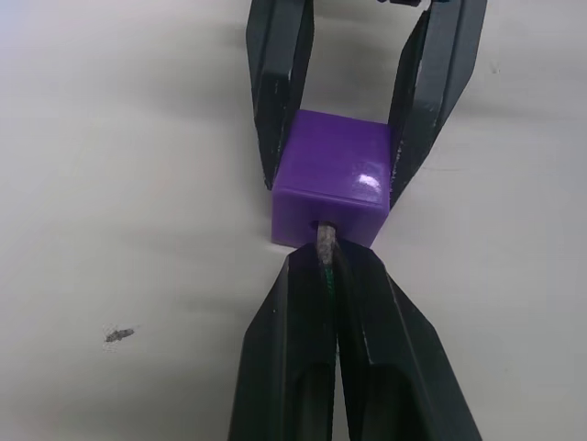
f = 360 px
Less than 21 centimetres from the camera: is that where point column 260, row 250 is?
Yes.

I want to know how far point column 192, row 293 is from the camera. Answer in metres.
Approximately 0.106 metres.

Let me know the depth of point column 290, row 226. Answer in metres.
Approximately 0.106 metres.

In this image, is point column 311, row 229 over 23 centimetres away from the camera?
No.

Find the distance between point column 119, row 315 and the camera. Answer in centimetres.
Approximately 10.4 centimetres.

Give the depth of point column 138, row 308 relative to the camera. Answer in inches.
Approximately 4.1 inches.

